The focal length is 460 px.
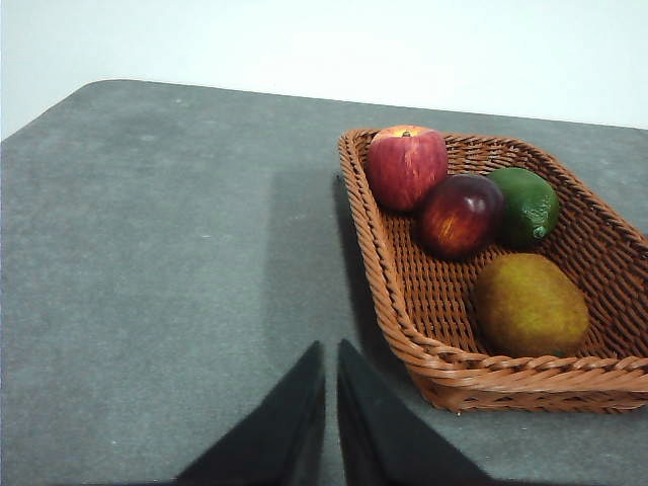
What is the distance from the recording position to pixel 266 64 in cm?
66.7

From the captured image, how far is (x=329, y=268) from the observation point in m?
0.342

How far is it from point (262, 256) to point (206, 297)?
0.196 feet

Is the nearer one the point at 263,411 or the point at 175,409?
the point at 263,411

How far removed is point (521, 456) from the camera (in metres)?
0.231

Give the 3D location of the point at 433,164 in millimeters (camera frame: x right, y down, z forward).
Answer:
(82, -64, 369)

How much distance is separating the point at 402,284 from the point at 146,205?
0.225 m

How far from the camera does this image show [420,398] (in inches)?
9.92

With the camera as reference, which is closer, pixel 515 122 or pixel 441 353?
pixel 441 353

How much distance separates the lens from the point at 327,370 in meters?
0.262

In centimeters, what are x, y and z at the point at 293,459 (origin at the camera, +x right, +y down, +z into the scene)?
(-0.7, 3.7, 7.8)

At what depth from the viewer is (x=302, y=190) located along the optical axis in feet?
1.455

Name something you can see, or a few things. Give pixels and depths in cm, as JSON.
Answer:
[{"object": "red apple", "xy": [405, 165], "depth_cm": 36.4}, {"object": "golden fruit", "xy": [529, 305], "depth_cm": 25.1}, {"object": "brown wicker basket", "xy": [405, 315], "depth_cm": 21.5}, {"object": "dark red-purple fruit", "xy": [461, 213], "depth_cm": 32.4}, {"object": "green fruit", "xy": [527, 206], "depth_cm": 34.8}]

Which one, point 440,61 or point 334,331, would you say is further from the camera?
point 440,61

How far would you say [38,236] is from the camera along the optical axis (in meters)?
0.337

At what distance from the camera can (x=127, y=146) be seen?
48.1 cm

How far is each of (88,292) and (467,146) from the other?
1.116ft

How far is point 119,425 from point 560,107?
75.9 centimetres
